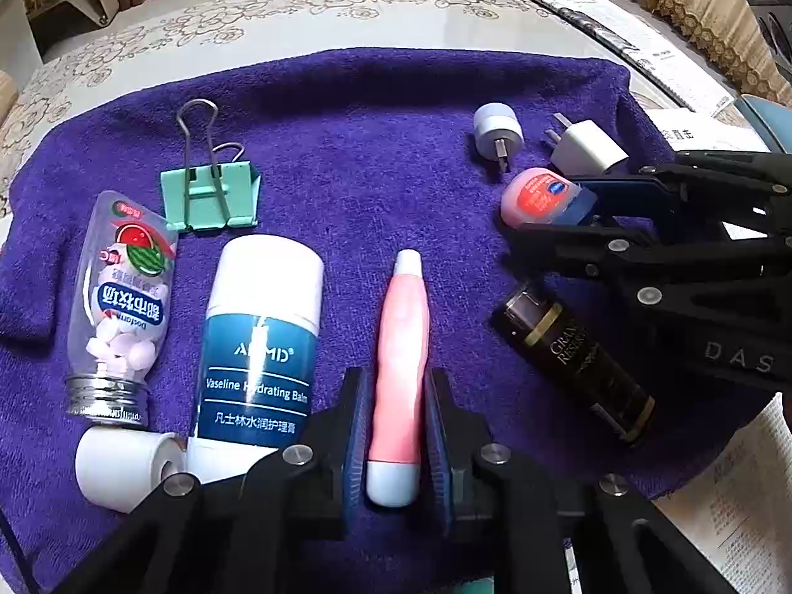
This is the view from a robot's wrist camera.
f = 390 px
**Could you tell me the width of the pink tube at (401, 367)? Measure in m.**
Approx. 0.015 m

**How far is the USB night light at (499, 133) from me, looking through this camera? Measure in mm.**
Approx. 162 mm

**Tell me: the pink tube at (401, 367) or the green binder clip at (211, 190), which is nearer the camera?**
The pink tube

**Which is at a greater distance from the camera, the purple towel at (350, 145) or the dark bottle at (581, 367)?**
The purple towel

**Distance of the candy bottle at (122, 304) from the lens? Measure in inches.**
Approx. 4.0 in

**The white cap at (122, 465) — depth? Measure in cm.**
Approx. 8.0 cm

